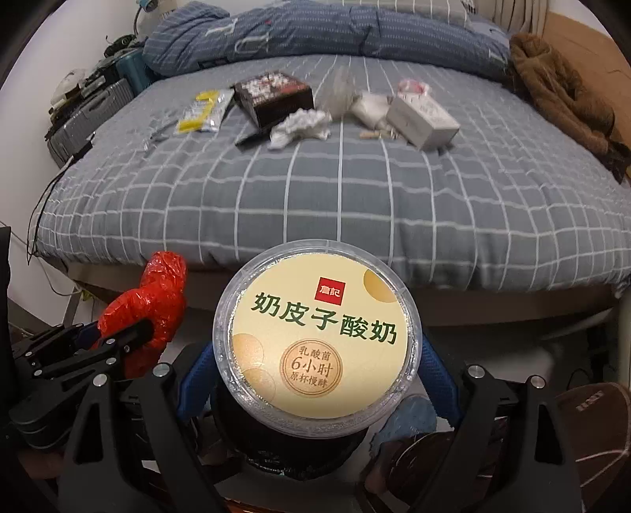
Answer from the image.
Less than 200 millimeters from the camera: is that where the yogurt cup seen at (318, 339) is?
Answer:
Yes.
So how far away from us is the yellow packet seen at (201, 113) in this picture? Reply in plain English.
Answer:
325 millimeters or so.
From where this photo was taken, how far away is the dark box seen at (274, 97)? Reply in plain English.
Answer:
That's 281 millimeters.
